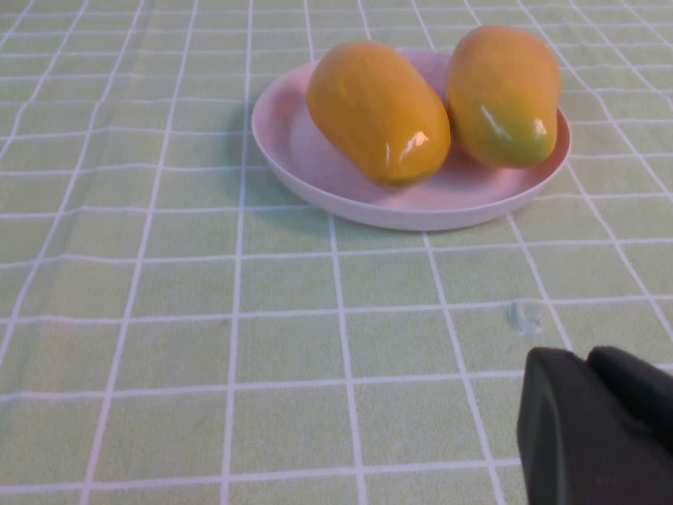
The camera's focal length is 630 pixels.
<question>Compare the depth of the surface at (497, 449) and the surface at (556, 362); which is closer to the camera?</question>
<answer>The surface at (556, 362)</answer>
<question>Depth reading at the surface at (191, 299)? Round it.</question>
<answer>12 inches</answer>
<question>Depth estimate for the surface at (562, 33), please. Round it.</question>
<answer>21 inches</answer>
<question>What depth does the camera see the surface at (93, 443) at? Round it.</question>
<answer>9 inches</answer>
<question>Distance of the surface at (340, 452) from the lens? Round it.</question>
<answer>9 inches</answer>
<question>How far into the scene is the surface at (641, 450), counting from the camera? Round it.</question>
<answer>3 inches</answer>
